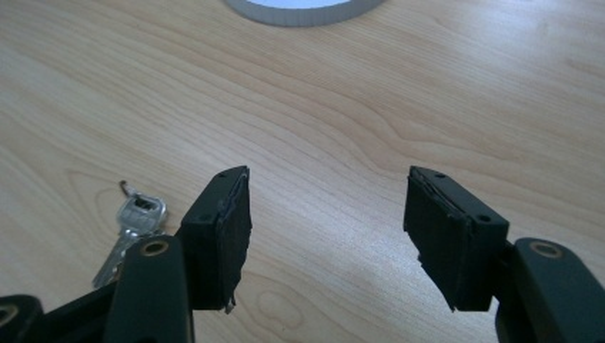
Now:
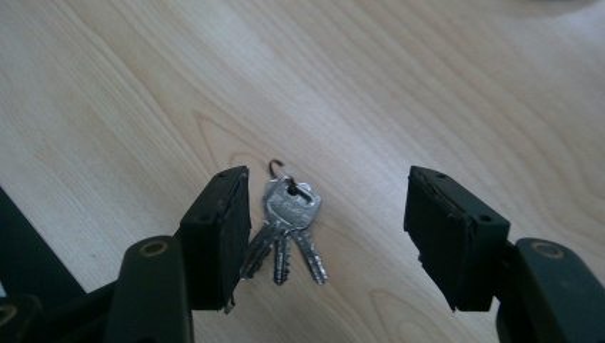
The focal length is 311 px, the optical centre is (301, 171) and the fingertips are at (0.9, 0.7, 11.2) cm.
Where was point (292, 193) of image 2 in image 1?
[139, 204]
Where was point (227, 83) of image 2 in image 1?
[93, 142]
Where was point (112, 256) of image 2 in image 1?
out of view
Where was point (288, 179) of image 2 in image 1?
[134, 194]
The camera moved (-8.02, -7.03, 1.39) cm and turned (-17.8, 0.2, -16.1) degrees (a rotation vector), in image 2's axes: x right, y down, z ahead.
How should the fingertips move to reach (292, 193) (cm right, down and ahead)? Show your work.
Match in image 1: (139, 204)
Lens distortion: small
With the camera's turn undone = (139, 204) rotated by (17.8, -0.2, 16.1) degrees = (142, 59)
Disparity in x = 142 - 292 = -150 px
Pixels from centre = 142 - 301 = -159 px
Depth = (focal length * move right - pixels from centre * move ahead) / disparity = (311 * (-8.02) - (-159) * 1.39) / (-150) = (-2494.22 - (-221.01)) / (-150) = -2273.21 / (-150) = 15.2 cm
Right of the camera = (x - centre x) * depth / focal length = (292 - 301) * 15.2 / 311 = -0.4 cm
Down from the camera = (y - centre y) * depth / focal length = (193 - 171) * 15.2 / 311 = 1.1 cm
From the fingertips = (right, down, depth) - fingertips = (-0.4, 1.1, 15.2) - (0.9, 0.7, 11.2) = (-1.3, 0.4, 4.0) cm
Between the fingers? no
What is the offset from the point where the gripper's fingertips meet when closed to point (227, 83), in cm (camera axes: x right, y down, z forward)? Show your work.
Match in image 1: (93, 142)
Lens distortion: small
With the camera's turn undone = (93, 142) rotated by (17.8, -0.2, 16.1) degrees = (100, -27)
Disparity in x = 100 - 227 = -127 px
Pixels from centre = 100 - 301 = -201 px
Depth = (focal length * move right - pixels from centre * move ahead) / disparity = (311 * (-8.02) - (-201) * 1.39) / (-127) = (-2494.22 - (-279.39)) / (-127) = -2214.83 / (-127) = 17.4 cm
Right of the camera = (x - centre x) * depth / focal length = (227 - 301) * 17.4 / 311 = -4.1 cm
Down from the camera = (y - centre y) * depth / focal length = (83 - 171) * 17.4 / 311 = -4.9 cm
From the fingertips = (right, down, depth) - fingertips = (-4.1, -4.9, 17.4) - (0.9, 0.7, 11.2) = (-5.0, -5.6, 6.2) cm
Between the fingers? no
